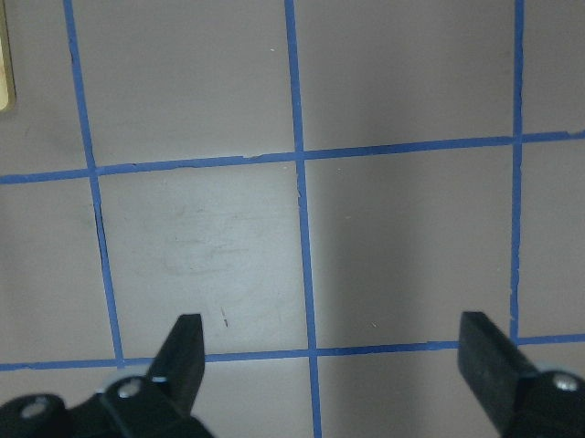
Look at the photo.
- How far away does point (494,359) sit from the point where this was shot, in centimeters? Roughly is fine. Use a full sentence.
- The range from the camera to point (494,359) is 12 centimeters.
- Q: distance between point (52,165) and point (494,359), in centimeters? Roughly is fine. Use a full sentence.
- The segment joining point (52,165) and point (494,359) has a length of 52 centimeters.
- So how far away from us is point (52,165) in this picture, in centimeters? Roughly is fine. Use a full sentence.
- The camera's distance to point (52,165) comes out to 49 centimeters.
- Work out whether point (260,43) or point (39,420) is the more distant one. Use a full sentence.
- Between point (260,43) and point (39,420), the object deeper in the scene is point (260,43).
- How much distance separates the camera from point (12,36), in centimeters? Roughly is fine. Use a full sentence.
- Point (12,36) lies at roughly 47 centimeters from the camera.
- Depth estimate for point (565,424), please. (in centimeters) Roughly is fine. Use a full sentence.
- In camera coordinates, point (565,424) has a depth of 8 centimeters.
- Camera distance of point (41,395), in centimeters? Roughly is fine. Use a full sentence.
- The camera is separated from point (41,395) by 10 centimeters.
